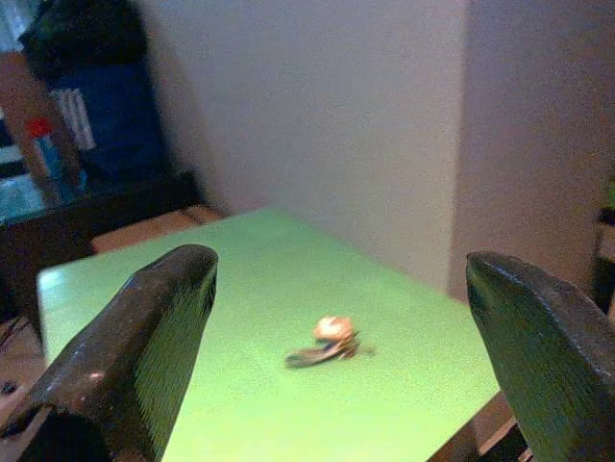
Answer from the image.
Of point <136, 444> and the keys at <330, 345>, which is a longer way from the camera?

The keys at <330, 345>

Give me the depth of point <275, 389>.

40.7cm

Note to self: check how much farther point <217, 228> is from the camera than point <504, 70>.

35.3cm

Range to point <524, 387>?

7.7cm

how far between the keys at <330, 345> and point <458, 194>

23.1cm

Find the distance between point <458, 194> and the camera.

45.9cm

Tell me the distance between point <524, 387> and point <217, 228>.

73.2cm

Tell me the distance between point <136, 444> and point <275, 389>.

36.6cm

